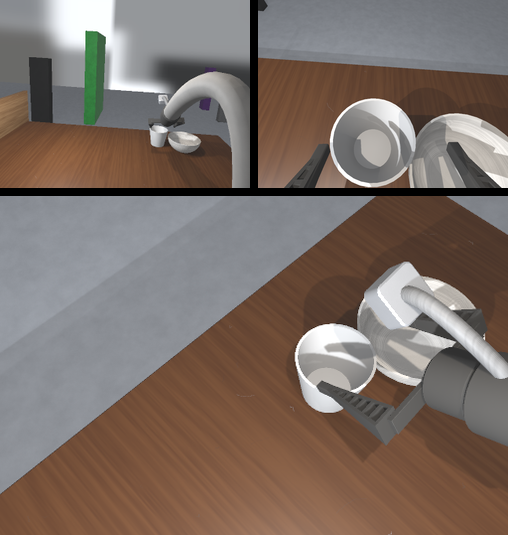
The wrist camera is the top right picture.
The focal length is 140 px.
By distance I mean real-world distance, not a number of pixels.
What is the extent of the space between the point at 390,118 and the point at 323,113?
121 millimetres

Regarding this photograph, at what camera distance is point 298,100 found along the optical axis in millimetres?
239

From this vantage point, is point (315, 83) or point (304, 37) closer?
point (315, 83)

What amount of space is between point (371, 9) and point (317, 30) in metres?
0.657

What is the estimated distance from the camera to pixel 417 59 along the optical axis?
1192mm

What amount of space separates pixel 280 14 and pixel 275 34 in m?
0.305

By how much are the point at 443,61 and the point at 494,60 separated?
0.511 meters

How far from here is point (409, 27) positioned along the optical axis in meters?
1.413

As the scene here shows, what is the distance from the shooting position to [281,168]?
0.613ft

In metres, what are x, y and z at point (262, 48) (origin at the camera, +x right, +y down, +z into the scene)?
(-0.977, -0.369, 1.104)

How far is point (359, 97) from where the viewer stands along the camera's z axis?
0.252 metres

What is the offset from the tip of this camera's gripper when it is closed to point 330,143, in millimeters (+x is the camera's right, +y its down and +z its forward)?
(-57, 3, 15)

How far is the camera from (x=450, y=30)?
4.781 feet

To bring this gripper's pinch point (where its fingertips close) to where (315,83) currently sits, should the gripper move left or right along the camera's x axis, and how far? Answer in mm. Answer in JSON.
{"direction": "left", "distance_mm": 134}

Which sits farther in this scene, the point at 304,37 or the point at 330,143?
the point at 304,37

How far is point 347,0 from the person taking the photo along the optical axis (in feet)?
5.154

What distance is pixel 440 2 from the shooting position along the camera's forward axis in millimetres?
1741

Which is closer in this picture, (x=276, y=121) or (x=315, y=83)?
(x=276, y=121)

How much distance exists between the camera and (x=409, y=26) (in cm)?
142.2

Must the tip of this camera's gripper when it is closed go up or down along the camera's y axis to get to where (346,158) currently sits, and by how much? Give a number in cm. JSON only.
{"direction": "down", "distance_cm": 2.8}

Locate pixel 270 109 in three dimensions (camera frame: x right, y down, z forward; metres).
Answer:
(-0.188, 0.026, 0.226)

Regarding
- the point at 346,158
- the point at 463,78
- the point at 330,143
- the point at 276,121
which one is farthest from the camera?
the point at 463,78

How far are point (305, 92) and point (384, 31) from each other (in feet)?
4.182

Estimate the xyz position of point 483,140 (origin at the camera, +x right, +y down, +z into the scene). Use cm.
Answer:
(14.5, 6.7, 19.7)

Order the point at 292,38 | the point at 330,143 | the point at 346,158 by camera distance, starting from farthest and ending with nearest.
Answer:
the point at 292,38 → the point at 346,158 → the point at 330,143

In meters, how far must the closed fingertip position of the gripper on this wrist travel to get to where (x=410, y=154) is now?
0.033

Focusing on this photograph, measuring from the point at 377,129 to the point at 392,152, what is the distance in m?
0.041
